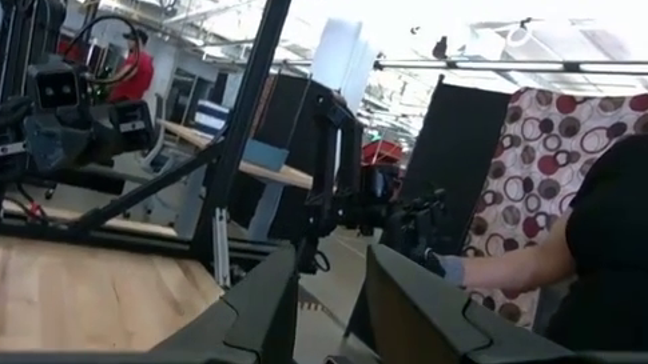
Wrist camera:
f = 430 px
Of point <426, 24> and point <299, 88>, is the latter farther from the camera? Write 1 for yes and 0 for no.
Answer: 0
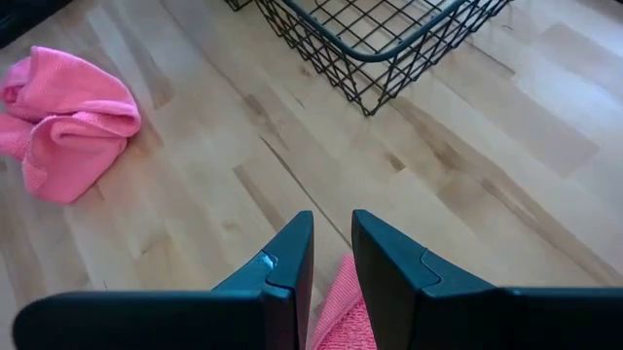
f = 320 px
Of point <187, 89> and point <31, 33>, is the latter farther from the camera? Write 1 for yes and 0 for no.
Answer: 1
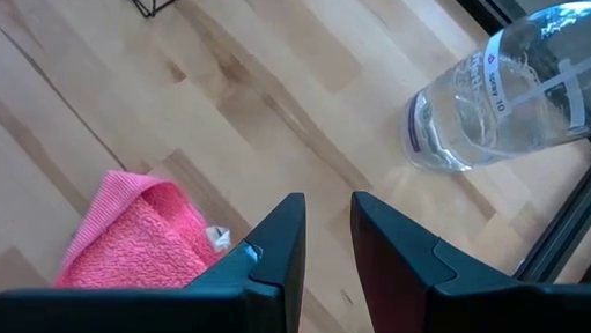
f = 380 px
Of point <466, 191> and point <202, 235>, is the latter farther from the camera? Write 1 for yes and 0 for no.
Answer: 0
